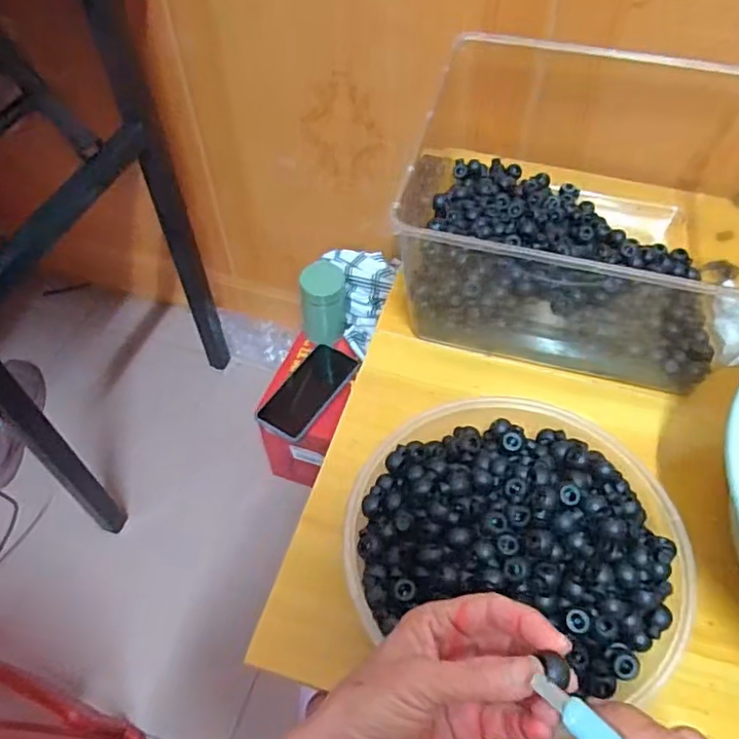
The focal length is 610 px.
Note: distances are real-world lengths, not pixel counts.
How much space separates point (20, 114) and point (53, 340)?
2.094ft

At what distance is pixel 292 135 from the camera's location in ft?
2.756

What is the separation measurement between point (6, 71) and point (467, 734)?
718 millimetres

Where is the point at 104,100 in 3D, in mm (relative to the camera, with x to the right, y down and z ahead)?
(-309, -313, 719)

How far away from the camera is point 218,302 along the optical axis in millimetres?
1100

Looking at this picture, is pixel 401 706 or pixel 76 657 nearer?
pixel 401 706

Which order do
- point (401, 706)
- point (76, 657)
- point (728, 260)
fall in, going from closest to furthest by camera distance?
point (401, 706)
point (728, 260)
point (76, 657)

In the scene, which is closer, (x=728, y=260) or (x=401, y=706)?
(x=401, y=706)

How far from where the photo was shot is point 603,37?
61.1 centimetres

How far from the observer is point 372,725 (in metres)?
0.264

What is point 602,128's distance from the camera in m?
0.680

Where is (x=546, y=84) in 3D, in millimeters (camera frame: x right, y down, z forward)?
(187, -300, 653)

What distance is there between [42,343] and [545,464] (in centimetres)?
108.5

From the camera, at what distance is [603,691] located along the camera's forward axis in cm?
36.3

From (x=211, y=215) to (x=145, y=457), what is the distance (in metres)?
0.420

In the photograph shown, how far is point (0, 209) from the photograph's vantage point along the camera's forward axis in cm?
68.6

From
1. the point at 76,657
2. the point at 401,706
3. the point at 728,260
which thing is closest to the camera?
the point at 401,706

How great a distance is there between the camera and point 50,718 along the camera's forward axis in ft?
2.149

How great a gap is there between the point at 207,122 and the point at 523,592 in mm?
762

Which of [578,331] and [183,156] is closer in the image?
[578,331]

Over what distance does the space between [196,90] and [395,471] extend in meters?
0.645

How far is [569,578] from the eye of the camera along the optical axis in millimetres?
393

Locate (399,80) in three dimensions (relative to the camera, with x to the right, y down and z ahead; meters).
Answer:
(0.035, -0.337, 0.722)
